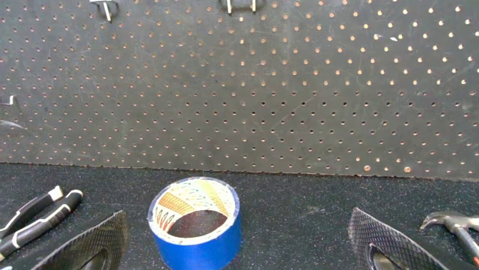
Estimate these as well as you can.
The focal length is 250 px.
| left or right from the gripper to the pegboard at (300, 89) | right |
| the pegboard at (300, 89) depth along approach from the gripper tips | 22.9 cm |
